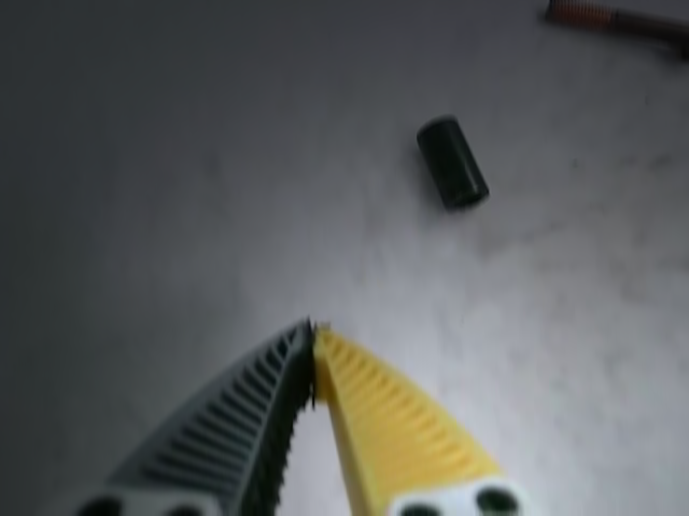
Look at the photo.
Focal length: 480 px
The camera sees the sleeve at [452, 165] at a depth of 18.3 centimeters.
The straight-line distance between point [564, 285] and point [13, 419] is 20.2 centimeters.
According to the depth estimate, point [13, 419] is 16.6 centimeters from the camera.
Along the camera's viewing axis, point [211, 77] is 21.1 centimeters out.
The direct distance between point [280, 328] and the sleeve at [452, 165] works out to 8.9 centimeters.
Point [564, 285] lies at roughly 18.4 centimeters from the camera.
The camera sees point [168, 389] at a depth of 17.0 centimeters.
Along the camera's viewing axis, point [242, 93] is 20.8 centimeters out.
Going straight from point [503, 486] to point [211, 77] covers 19.4 centimeters.
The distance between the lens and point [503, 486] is 7.8 centimeters.
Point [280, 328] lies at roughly 17.8 centimeters from the camera.
